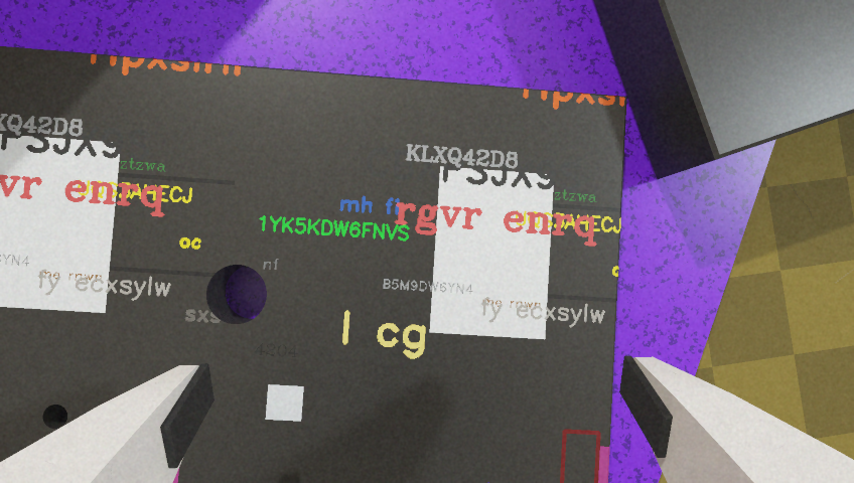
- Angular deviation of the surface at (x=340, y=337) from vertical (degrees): 90
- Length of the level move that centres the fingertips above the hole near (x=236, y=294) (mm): 40
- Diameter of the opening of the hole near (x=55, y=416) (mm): 5
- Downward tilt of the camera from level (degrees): 86
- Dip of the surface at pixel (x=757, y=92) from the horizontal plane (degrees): 0
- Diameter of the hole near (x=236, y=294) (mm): 13
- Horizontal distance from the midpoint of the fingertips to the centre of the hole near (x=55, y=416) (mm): 77
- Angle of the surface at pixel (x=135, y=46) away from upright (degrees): 90
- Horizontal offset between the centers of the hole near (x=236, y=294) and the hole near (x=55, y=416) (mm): 45
